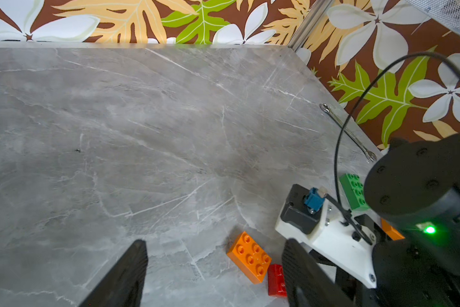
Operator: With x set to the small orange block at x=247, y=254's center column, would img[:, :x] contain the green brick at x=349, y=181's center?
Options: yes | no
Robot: no
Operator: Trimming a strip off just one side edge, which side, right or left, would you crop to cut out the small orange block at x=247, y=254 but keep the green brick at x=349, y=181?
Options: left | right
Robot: left
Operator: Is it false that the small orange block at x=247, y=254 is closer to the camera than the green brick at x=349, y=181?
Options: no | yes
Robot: no
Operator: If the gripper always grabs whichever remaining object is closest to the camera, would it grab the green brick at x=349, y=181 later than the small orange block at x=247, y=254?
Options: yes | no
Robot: yes
